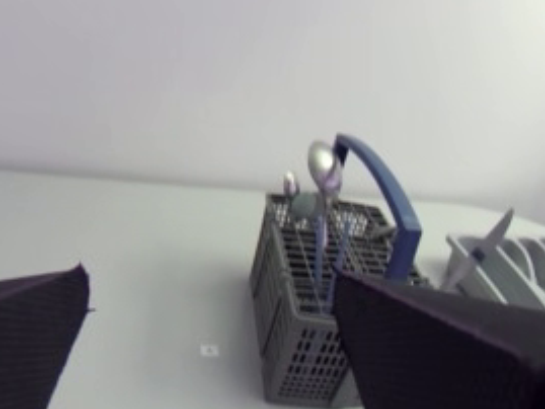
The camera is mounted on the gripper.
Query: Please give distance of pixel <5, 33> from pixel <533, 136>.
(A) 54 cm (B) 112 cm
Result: B
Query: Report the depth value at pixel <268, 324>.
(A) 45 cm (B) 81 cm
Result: A
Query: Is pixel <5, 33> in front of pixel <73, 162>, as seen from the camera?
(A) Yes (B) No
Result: A
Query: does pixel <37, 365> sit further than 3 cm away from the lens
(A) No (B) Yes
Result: B
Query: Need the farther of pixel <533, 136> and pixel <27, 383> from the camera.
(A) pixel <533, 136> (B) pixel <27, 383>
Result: A
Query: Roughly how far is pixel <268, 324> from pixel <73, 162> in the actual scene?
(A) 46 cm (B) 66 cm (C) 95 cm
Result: A
